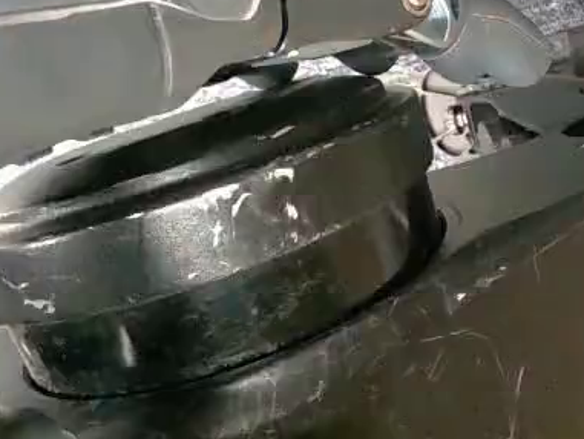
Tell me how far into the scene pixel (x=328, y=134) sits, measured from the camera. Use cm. About 9.7 cm from the camera.
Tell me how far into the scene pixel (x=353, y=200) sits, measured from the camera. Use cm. About 9.7 cm from the camera.
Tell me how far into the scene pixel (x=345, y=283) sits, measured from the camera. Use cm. About 9.9 cm from the camera.
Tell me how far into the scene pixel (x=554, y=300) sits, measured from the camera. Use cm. About 11.5 cm from the camera.
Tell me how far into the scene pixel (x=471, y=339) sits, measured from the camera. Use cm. About 10.5 cm from the camera.
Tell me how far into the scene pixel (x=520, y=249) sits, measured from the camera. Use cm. About 11.0 cm from the camera.
